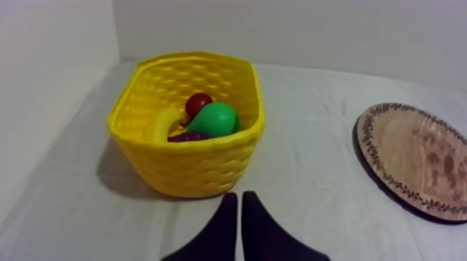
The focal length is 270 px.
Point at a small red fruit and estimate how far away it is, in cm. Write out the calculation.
Position in the image: (197, 104)
Endpoints: (186, 112), (207, 94)
Size in the image = √((207 − 186)² + (112 − 94)²) = 28 px
True size ≈ 4.6 cm
Depth = focal length × true size / size in the image = 270 × 4.6 / 28 = 44.4 cm
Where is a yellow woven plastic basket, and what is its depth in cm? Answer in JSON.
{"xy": [188, 160], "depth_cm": 28.1}
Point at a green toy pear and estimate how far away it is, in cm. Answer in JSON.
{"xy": [215, 119], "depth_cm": 37.8}
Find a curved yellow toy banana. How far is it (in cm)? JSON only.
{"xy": [166, 123], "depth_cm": 44.5}
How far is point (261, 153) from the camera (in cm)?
42.3
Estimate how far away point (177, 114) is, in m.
0.46
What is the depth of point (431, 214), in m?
0.30
